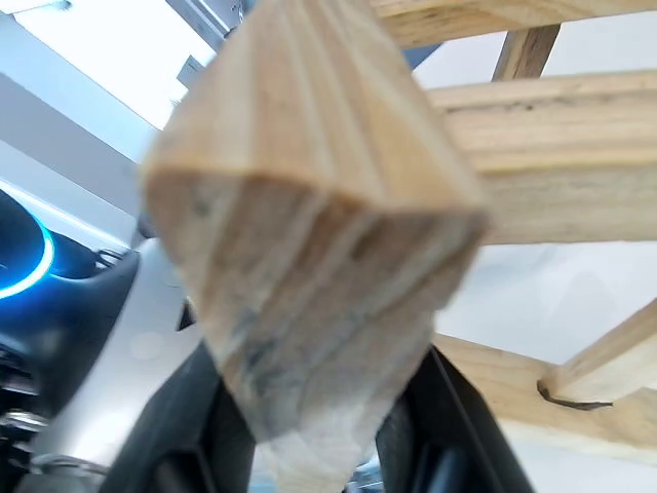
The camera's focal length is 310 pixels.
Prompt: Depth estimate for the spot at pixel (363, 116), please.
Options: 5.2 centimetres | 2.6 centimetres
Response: 5.2 centimetres

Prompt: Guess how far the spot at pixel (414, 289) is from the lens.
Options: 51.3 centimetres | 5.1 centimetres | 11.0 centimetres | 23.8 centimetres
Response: 5.1 centimetres

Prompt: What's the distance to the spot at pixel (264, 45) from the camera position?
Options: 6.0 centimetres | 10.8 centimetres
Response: 6.0 centimetres

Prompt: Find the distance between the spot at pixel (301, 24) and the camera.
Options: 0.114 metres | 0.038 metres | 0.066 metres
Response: 0.066 metres

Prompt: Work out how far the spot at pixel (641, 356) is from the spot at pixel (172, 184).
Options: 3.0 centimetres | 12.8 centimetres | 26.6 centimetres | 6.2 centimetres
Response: 12.8 centimetres

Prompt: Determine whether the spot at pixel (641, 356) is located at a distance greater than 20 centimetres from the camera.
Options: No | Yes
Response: No

